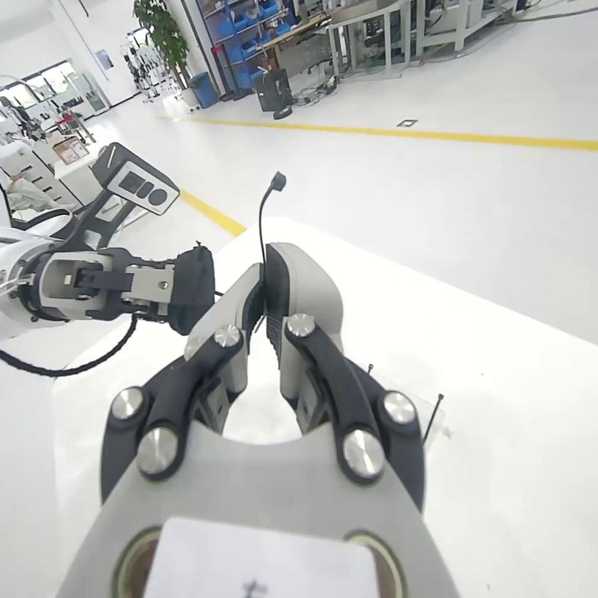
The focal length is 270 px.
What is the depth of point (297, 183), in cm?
212.3
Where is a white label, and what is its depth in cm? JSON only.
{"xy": [203, 560], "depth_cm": 4.5}
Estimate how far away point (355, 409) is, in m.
0.07
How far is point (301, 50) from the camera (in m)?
3.60
